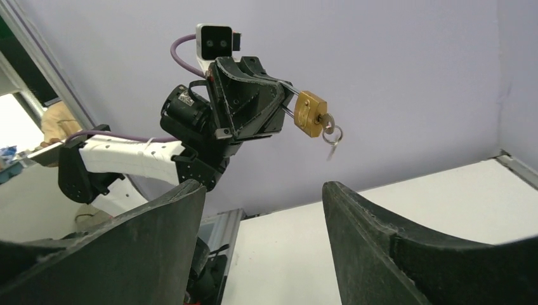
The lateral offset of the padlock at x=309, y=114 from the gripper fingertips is 0.03 meters right.
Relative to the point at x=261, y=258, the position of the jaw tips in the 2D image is higher.
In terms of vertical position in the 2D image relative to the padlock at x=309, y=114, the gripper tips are further down.
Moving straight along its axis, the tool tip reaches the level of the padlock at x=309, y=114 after 0.07 meters.
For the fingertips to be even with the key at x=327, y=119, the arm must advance 0.07 meters.
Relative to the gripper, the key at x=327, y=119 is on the right.
